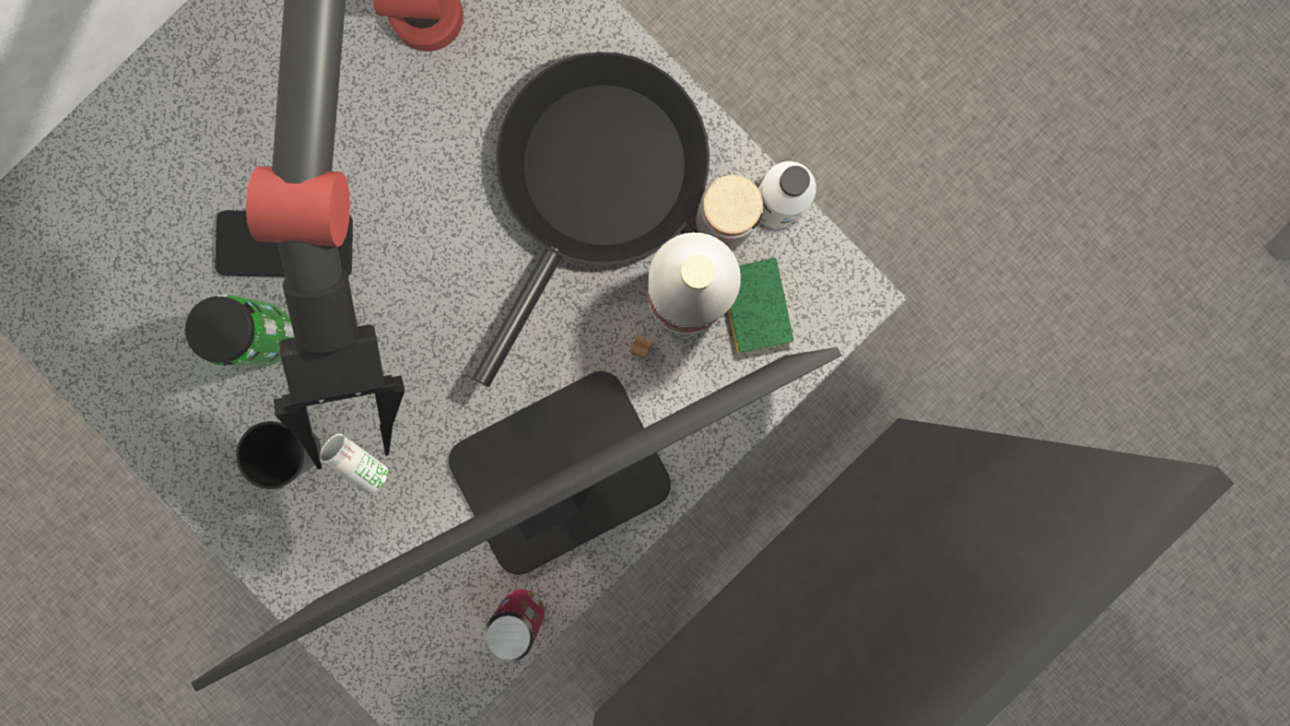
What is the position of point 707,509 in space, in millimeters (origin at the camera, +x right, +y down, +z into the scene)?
(118, 278, 2174)

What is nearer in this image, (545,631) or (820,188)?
(545,631)

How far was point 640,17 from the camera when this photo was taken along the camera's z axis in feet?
7.18

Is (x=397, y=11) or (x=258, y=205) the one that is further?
(x=397, y=11)

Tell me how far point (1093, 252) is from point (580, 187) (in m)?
1.26

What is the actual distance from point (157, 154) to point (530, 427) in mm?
538

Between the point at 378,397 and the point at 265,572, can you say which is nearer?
the point at 378,397

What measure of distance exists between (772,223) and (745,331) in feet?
0.41

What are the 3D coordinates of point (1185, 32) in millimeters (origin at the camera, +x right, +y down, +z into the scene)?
(1033, -631, 2187)

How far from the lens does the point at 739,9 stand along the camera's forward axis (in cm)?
218.8

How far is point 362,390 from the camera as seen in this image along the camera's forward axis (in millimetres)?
1072

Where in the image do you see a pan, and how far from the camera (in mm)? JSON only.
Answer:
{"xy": [596, 170], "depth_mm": 1325}

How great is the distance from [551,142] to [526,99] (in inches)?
2.31

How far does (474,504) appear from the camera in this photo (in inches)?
51.70

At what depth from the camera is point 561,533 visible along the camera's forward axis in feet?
4.31

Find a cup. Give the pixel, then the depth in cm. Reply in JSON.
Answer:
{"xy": [272, 455], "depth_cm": 130.1}

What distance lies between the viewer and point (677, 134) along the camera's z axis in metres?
1.32

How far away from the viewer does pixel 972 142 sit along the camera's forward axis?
2184mm

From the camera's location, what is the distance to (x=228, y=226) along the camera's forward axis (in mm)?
1320
